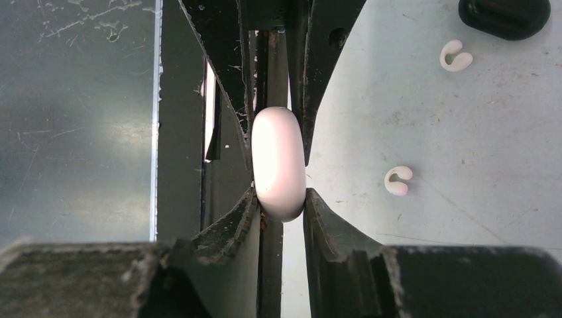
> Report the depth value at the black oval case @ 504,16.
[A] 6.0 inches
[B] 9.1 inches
B
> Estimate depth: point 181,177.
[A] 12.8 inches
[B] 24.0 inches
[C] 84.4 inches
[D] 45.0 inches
A
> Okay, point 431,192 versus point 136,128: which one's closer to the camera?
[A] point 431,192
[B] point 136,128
A
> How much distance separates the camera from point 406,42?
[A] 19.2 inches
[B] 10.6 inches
B
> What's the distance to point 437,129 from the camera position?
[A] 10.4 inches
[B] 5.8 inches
A
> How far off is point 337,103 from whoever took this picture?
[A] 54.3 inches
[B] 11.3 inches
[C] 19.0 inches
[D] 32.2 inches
B
